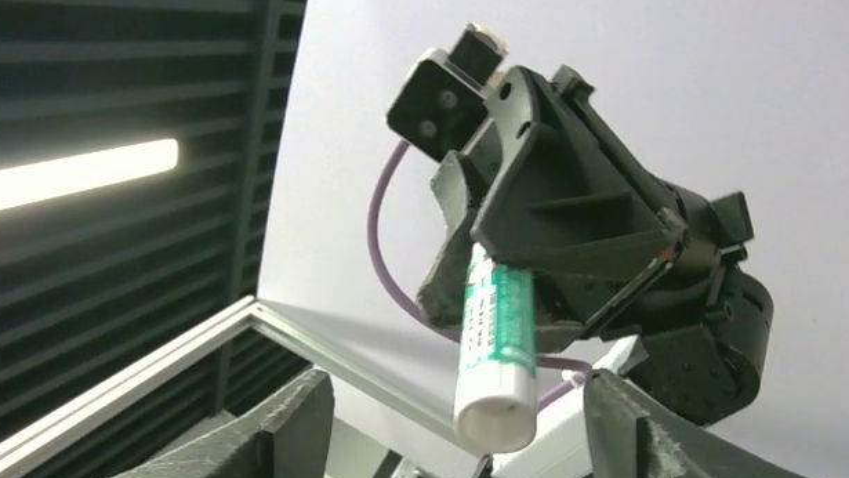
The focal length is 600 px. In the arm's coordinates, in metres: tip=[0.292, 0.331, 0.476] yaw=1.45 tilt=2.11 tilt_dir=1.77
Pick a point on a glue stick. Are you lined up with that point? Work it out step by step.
Glue stick: at (496, 357)
Spot straight below the gripper: (486, 439)
Error right in the image ≈ 0.015 m
Error up in the image ≈ -0.012 m (measured parallel to the ground, though from here the point appears above the landing spot)
Image right, in the arm's axes = (cos(yaw), sin(yaw)) = (cos(1.45), sin(1.45)) = (0.121, 0.993)
Image up, in the arm's axes = (-sin(yaw), cos(yaw)) = (-0.993, 0.121)
Move = error right × image right + error up × image up = 0.015 × (0.121, 0.993) + (-0.012) × (-0.993, 0.121) = (0.014, 0.013) m
New position = tip + move = (0.292, 0.331) + (0.014, 0.013) = (0.306, 0.344) m
Distance to move = √(0.014² + 0.013²) = 0.019 m
Lined up (within 0.02 m)? 0.019 < 0.02, so yes
